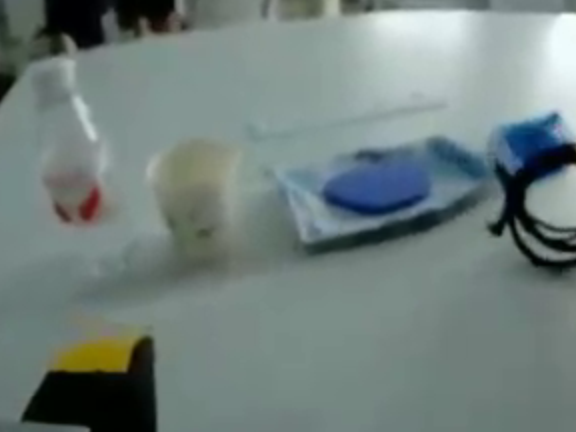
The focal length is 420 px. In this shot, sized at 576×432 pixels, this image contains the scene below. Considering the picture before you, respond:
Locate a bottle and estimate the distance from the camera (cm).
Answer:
(71, 149), 26.4 cm

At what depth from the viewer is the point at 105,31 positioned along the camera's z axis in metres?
2.091

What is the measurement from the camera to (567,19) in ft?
3.975

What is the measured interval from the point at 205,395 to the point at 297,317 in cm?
8.8

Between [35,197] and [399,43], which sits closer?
[35,197]

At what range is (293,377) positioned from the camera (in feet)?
0.850

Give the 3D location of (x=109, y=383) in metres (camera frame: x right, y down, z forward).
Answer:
(-0.045, 0.040, 0.091)

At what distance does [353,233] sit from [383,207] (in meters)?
0.042

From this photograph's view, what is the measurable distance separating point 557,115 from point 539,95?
7.58 inches

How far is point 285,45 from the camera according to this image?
0.829 metres

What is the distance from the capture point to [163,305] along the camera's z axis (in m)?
0.312

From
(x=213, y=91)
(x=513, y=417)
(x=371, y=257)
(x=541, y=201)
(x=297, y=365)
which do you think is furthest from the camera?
(x=213, y=91)

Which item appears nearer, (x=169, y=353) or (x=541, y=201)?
(x=169, y=353)

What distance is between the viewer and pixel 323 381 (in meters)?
0.256

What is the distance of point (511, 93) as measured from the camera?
602 millimetres

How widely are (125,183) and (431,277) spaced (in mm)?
327

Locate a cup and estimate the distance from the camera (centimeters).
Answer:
[193,193], 29.4 centimeters

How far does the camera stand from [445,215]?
374 mm

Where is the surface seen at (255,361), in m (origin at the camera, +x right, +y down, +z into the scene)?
(-0.025, 0.096, 0.271)
